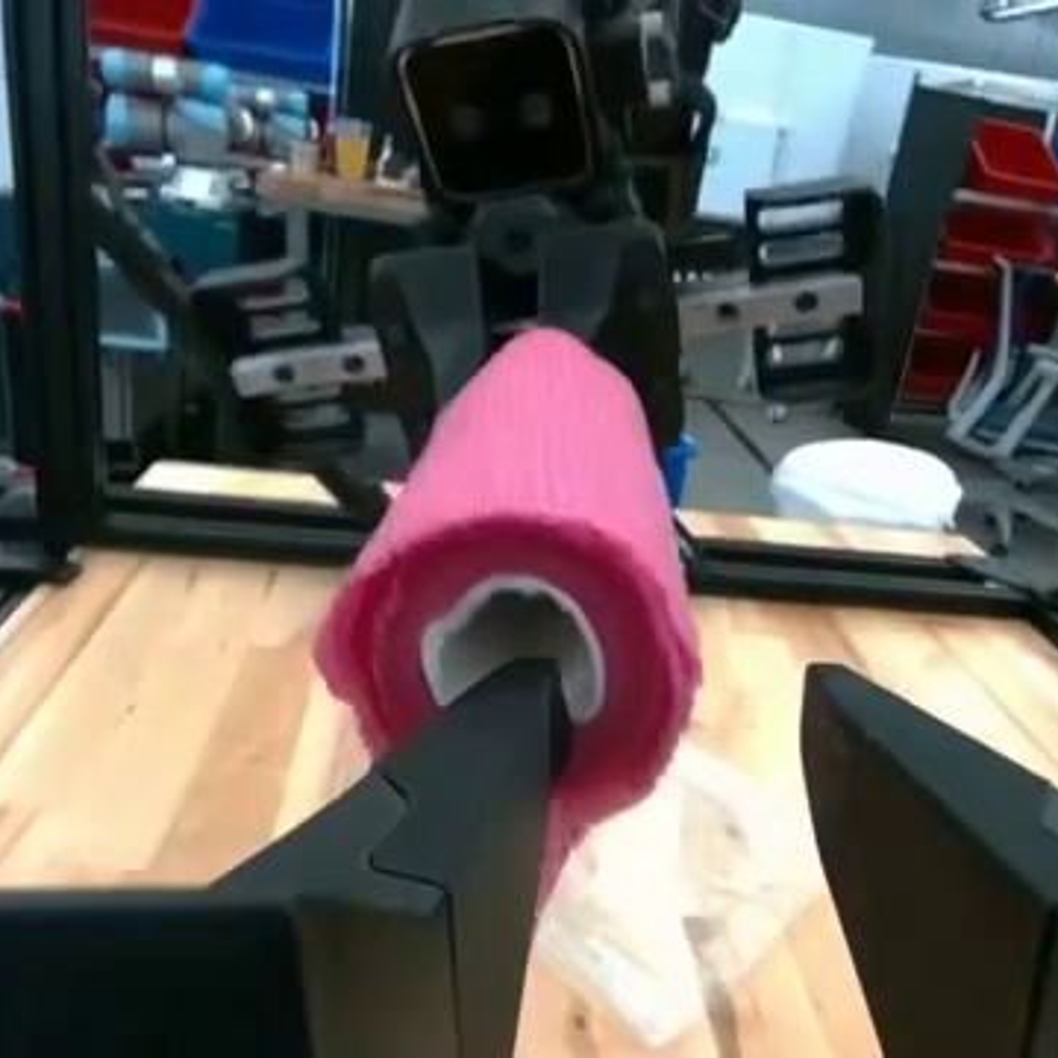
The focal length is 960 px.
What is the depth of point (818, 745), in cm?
9.7
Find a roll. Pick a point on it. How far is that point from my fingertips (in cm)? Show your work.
Where the fingertips would meet: at (682, 695), depth ~ 10.9 cm
Roll: at (515, 562), depth ~ 9.6 cm
Forward = object depth - fingertip depth = 9.6 - 10.9 = -1.3 cm
Right of the fingertips ~ -1.8 cm
Down from the fingertips ~ -1.5 cm
Distance = sqrt(forward**2 + right**2 + down**2) = sqrt((-1.3)**2 + (-1.8)**2 + (-1.5)**2) = 2.7 cm
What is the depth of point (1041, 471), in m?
3.53
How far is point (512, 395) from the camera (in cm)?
13.3
